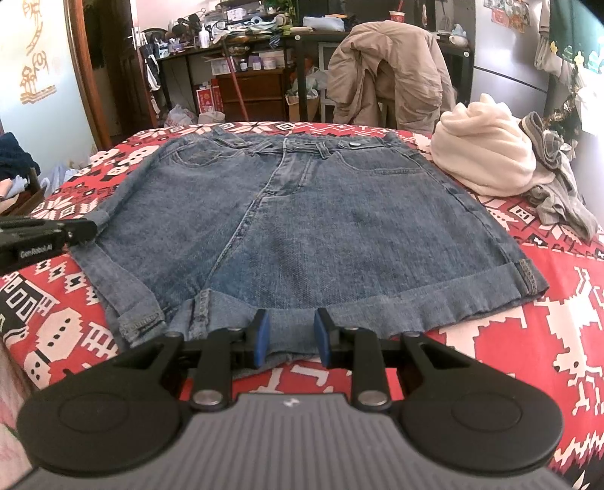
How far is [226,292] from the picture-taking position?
0.639 ft

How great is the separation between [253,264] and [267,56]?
1.824m

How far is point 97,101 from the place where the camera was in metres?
1.315

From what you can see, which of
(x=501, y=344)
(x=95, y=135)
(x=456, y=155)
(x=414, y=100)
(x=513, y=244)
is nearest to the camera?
(x=501, y=344)

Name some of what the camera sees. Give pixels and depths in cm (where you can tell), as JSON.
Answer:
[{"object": "red patterned bedspread", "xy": [528, 339]}, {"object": "beige jacket", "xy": [389, 71], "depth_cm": 87.8}]

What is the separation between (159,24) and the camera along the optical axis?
165.3cm

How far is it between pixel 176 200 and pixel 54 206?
287mm

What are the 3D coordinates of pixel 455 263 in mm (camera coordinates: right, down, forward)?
(135, 13, 200)

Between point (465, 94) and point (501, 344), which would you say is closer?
point (501, 344)

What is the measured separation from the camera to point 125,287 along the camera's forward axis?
202 mm

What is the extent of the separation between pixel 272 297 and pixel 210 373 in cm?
13.0

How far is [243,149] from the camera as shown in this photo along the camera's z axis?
38.7 centimetres

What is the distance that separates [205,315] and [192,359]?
0.065m

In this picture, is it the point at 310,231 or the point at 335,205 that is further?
the point at 335,205

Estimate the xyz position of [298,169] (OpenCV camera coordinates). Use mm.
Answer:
(9, -93, 324)

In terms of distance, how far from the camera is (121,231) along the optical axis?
26.3 cm

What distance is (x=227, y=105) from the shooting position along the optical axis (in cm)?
175.7

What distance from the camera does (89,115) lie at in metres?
1.327
